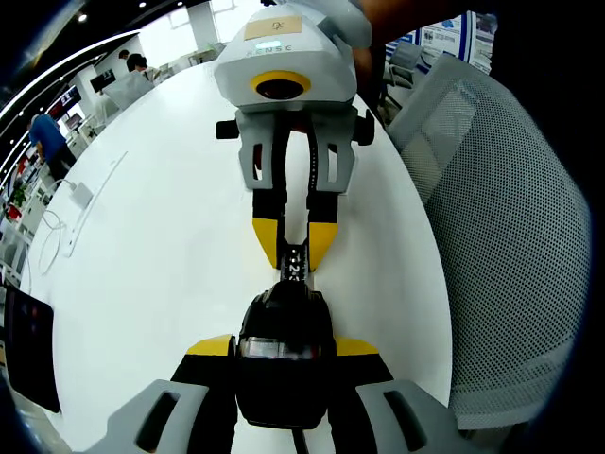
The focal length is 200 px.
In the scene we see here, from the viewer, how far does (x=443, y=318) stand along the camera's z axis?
0.142 meters

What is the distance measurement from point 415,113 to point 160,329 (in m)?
0.454

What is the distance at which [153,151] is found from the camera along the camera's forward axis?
31.9 centimetres

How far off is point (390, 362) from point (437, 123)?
1.030 ft

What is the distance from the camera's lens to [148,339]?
0.492ft

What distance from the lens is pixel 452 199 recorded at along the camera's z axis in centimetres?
18.8

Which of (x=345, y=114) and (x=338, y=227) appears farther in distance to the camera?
(x=338, y=227)

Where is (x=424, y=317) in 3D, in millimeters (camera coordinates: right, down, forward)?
(123, 72, 146)

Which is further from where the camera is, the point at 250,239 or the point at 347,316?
the point at 250,239

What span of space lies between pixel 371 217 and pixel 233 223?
0.487 feet

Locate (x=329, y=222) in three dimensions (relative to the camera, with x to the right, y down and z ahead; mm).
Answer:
(28, -12, 148)

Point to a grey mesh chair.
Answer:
[510, 237]

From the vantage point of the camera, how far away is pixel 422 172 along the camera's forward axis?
9.48 inches

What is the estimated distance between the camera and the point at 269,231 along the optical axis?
0.160 meters

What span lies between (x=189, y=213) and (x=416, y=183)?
0.316 meters

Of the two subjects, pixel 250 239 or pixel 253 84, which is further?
pixel 250 239

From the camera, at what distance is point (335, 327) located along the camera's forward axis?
15.2 cm

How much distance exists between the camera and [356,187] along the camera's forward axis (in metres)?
0.222
